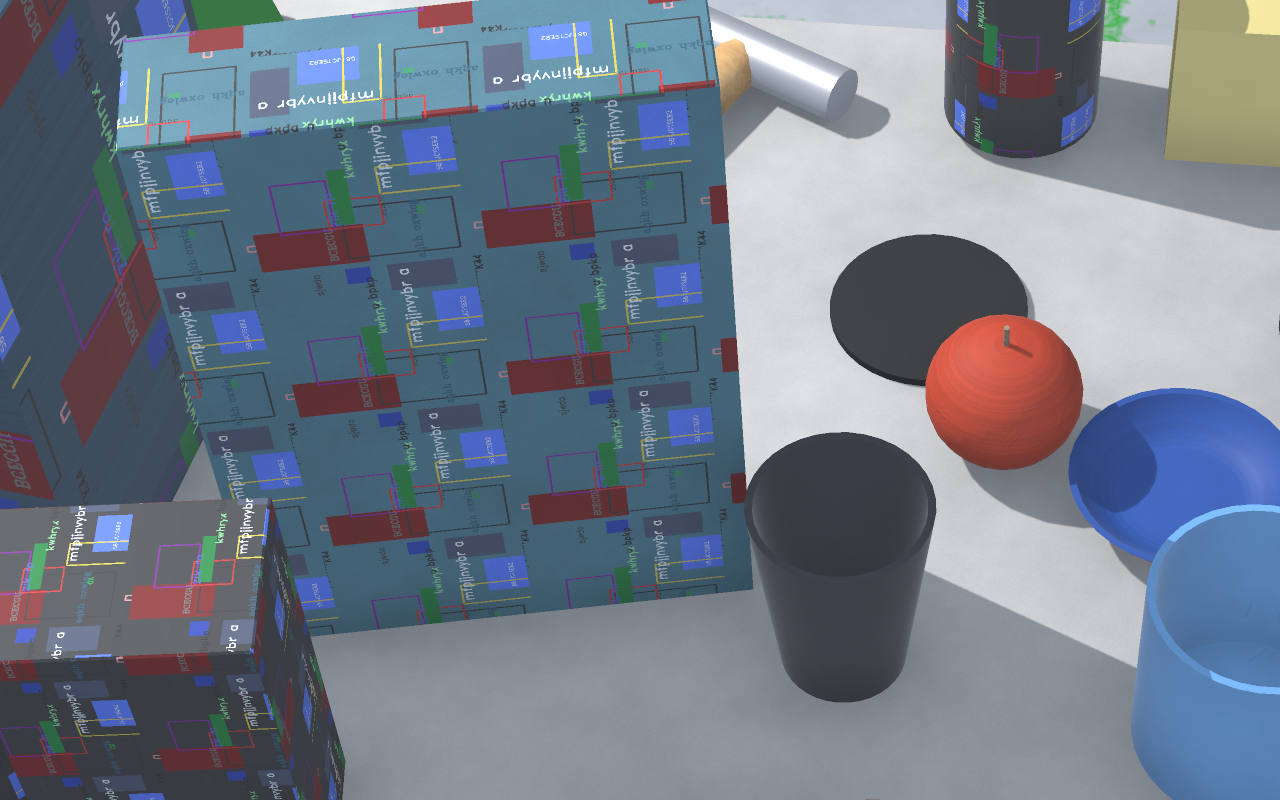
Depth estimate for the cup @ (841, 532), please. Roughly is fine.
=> ~42 inches.
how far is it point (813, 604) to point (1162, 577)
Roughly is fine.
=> ~5 inches.
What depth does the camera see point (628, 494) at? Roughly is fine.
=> ~41 inches.
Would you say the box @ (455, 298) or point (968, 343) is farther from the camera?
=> Point (968, 343).
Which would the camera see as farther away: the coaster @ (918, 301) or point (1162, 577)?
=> The coaster @ (918, 301).
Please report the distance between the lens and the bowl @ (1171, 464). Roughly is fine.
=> ~44 inches.
